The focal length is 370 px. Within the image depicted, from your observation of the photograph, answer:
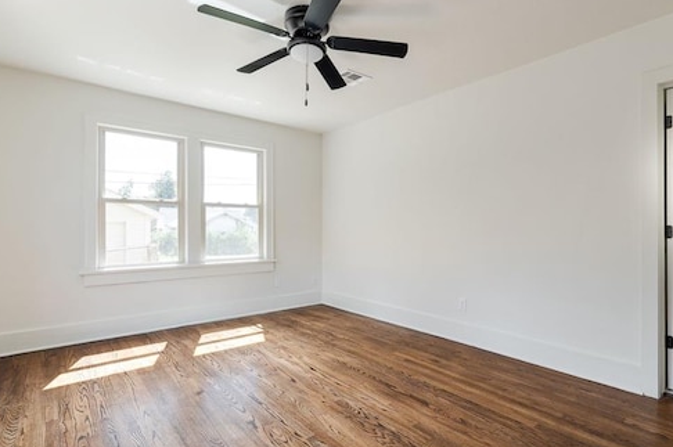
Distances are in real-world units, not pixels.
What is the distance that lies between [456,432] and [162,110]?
428 cm

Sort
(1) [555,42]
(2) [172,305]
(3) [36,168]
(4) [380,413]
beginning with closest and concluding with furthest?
(4) [380,413], (1) [555,42], (3) [36,168], (2) [172,305]

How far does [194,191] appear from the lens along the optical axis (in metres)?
4.53

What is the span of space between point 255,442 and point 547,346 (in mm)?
2416

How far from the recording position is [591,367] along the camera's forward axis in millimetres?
2699

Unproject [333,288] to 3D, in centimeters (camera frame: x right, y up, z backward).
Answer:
(-4, -97, -543)

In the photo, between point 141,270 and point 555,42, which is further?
point 141,270

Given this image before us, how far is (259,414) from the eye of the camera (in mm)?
2323

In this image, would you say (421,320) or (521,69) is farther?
(421,320)

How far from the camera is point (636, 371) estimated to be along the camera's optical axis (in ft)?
8.10

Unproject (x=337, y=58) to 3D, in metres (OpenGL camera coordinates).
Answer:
(0.01, 1.40, -3.14)

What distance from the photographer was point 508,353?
324 cm

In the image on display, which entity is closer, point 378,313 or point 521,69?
point 521,69

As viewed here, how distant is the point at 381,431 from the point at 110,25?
3.27 m

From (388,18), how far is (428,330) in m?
3.04

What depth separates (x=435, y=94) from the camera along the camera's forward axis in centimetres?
392

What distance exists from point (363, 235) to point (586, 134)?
281 cm

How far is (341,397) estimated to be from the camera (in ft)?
8.25

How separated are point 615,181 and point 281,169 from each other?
3.90 meters

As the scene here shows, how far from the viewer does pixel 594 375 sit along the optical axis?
105 inches

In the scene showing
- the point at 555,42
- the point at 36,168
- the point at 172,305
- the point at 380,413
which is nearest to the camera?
the point at 380,413

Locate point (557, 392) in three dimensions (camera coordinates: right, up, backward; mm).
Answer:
(1576, -1203, -2516)

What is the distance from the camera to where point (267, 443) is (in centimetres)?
201
